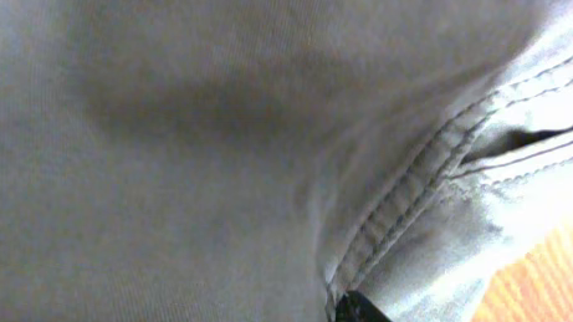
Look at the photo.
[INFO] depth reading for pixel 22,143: 8.0 cm.
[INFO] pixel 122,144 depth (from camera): 9.3 cm.
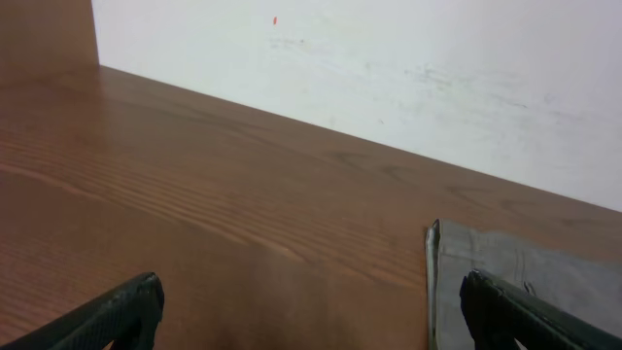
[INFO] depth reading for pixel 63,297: 23.3 cm.
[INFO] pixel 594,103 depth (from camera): 50.9 cm.
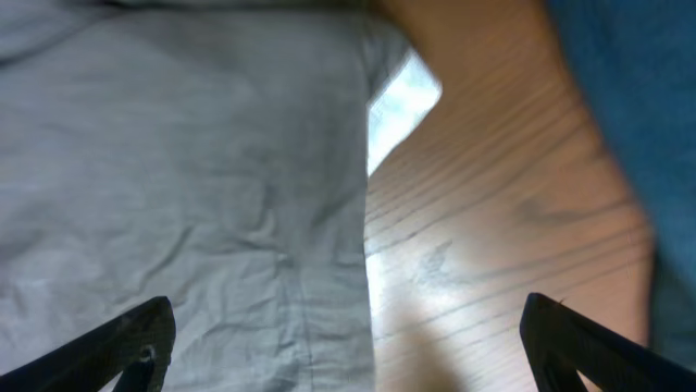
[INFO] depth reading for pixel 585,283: 24.8 cm.
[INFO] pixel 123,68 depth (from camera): 18.7 cm.
